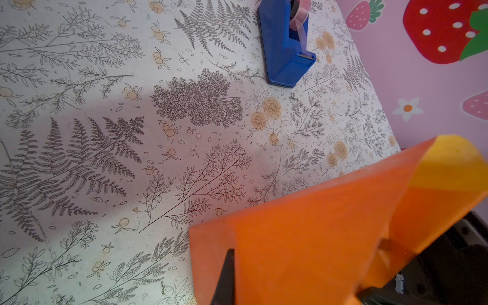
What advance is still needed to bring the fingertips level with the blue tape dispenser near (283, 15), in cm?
For the fingertips to be even with the blue tape dispenser near (283, 15), the arm must advance 27.8 centimeters.
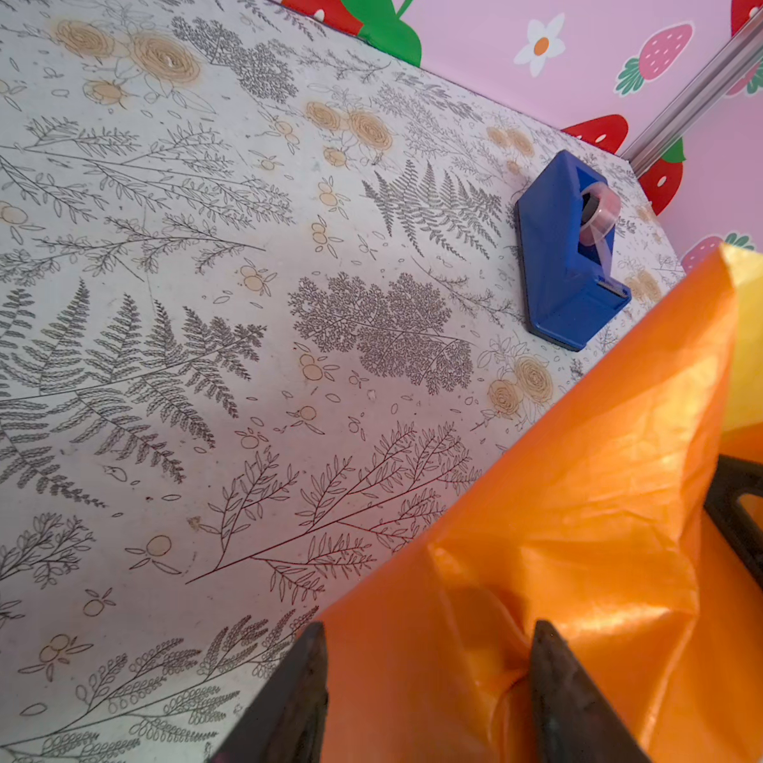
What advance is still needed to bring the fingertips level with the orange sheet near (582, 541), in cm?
For the fingertips to be even with the orange sheet near (582, 541), the arm must advance 0.8 centimeters.
